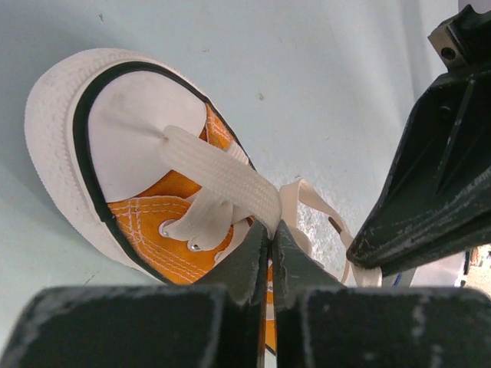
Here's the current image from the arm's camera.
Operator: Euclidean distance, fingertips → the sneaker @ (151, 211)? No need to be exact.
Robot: 5 cm
